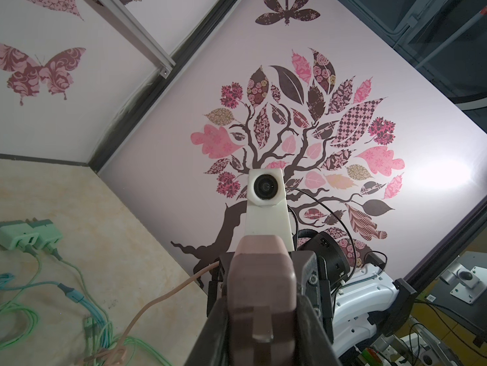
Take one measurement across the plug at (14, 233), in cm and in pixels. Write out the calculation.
True size ~ 4.6 cm
Edge pixels: (14, 221), (14, 248)
Size in the image = 248 - 221 = 27 px
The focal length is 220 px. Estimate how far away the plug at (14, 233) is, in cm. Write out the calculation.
Distance from the camera = focal length * true size / size in the image = 220 * 4.6 / 27 = 37.5 cm
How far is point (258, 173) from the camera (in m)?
0.20
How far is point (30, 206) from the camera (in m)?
0.47
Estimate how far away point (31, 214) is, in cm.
45.5
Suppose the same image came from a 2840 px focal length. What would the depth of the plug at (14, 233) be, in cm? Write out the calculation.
Distance from the camera = focal length * true size / size in the image = 2840 * 4.6 / 27 = 483.9 cm
